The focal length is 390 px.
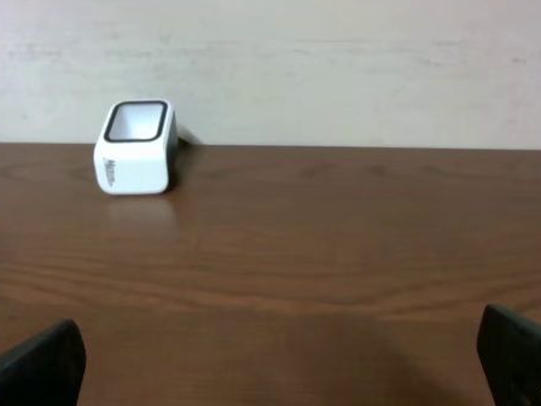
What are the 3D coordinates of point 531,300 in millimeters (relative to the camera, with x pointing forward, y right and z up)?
(321, 218, -81)

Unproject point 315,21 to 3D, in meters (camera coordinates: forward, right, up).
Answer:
(0.511, 0.060, 0.237)

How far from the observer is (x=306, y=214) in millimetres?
441

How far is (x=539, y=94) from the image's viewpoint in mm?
531

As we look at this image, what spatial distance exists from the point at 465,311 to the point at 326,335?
0.382 ft

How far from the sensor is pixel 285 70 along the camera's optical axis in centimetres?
54.8

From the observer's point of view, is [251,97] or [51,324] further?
[251,97]

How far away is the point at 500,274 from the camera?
1.142 feet

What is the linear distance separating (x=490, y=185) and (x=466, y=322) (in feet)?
0.817

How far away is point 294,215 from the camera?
439 mm

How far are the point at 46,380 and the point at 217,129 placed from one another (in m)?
0.546

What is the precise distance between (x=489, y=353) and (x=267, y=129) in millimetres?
529

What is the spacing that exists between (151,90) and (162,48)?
0.206 ft

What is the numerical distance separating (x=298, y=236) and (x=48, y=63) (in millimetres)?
462

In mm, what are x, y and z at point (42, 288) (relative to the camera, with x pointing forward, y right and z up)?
(349, -204, -76)

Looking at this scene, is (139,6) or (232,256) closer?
(232,256)

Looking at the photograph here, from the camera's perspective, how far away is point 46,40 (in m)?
0.558

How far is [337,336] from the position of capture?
0.296 m

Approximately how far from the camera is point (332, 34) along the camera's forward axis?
1.696ft

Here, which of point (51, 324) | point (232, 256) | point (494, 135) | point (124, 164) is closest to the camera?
point (51, 324)

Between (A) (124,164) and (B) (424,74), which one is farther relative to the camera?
(B) (424,74)

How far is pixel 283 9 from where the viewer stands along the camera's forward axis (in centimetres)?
50.7

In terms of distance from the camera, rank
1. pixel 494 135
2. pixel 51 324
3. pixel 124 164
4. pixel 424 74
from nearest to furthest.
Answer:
pixel 51 324 → pixel 124 164 → pixel 424 74 → pixel 494 135
